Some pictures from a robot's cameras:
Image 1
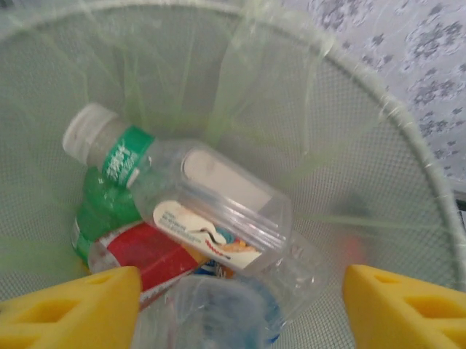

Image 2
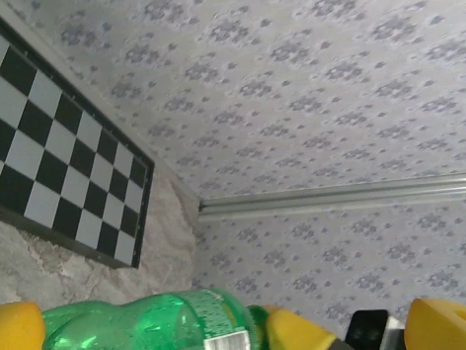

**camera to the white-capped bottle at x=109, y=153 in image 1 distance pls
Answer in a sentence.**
The depth is 7.2 inches.

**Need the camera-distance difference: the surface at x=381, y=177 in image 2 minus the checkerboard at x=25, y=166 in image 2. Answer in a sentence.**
It's 16.8 inches deeper.

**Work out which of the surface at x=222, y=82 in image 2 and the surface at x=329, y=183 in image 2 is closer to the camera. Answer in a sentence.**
The surface at x=222, y=82 in image 2 is nearer.

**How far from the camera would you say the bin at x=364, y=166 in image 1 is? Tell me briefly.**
Roughly 7.4 inches from the viewpoint.

